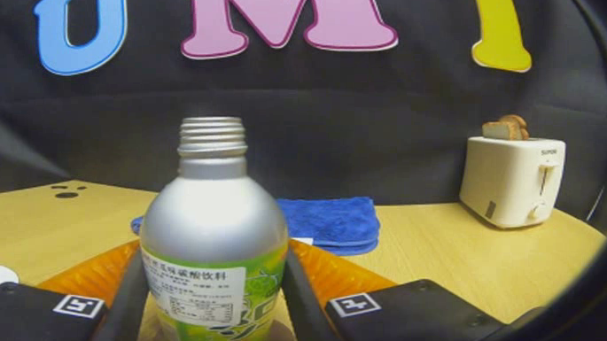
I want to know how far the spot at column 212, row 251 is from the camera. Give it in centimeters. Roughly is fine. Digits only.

10

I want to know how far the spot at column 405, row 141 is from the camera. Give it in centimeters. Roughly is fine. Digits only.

48

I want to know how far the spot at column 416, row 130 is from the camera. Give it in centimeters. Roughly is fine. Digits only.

47

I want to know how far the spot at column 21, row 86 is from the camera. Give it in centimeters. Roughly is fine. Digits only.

42

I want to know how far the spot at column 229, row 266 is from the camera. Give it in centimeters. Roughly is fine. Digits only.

10

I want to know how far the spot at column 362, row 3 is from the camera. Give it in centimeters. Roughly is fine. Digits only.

39

